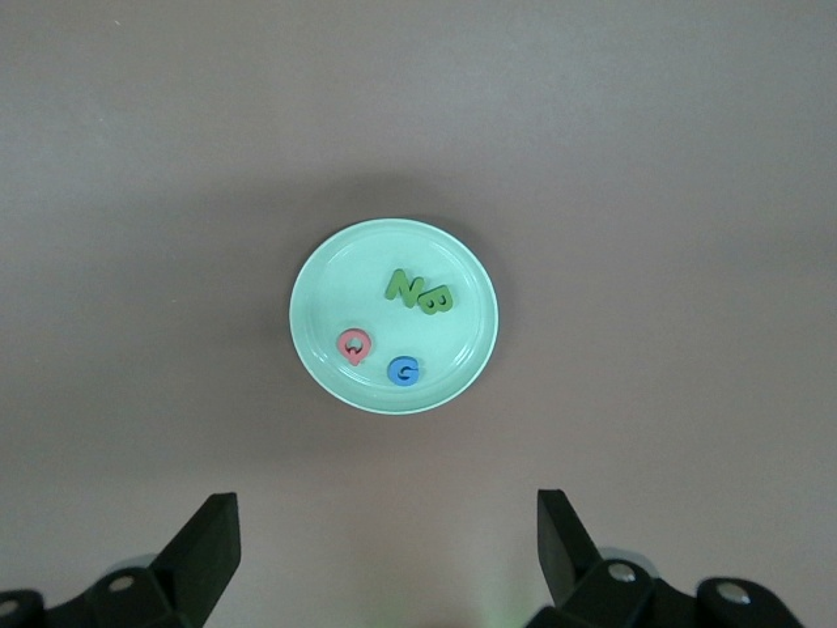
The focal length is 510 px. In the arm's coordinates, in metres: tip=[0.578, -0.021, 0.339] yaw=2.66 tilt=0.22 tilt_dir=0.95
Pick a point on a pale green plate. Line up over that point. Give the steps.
Pale green plate: pixel (341, 284)
Where the gripper would land: (416, 263)
Offset right in the picture ≈ -0.073 m
Offset up in the picture ≈ -0.020 m
Picture right, in the arm's axes = (cos(yaw), sin(yaw)) = (cos(2.66), sin(2.66)) = (-0.886, 0.463)
Picture up, in the arm's axes = (-sin(yaw), cos(yaw)) = (-0.463, -0.886)
Move = offset right * picture right + offset up * picture up = -0.073 * (-0.886, 0.463) + (-0.020) * (-0.463, -0.886) = (0.074, -0.016) m
Target = tip + move = (0.578, -0.021) + (0.074, -0.016) = (0.652, -0.037) m
Distance to move = sqrt(0.074^2 + (-0.016)^2) = 0.076 m
Lined up already (within 0.02 m)? 0.076 >= 0.02, so no
